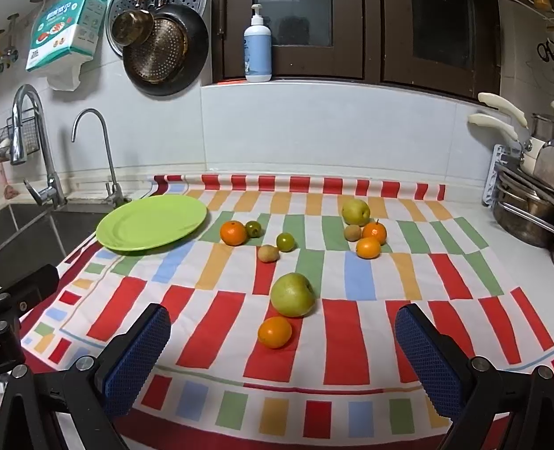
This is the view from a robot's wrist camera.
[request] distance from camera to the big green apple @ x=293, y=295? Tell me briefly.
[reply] Its depth is about 280 mm.
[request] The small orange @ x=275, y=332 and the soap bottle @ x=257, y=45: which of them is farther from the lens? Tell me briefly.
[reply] The soap bottle is further.
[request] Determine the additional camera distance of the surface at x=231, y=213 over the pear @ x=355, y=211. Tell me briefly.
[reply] Around 73 mm, I think.
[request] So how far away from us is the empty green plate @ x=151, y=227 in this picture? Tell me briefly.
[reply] The camera is 474 mm from the empty green plate @ x=151, y=227.
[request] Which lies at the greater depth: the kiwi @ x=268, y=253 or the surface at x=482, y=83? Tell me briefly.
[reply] The surface at x=482, y=83 is the farther one.
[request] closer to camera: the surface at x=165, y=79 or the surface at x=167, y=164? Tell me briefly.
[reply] Going with the surface at x=165, y=79.
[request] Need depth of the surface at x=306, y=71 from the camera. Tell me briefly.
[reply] I'd say 568 mm.
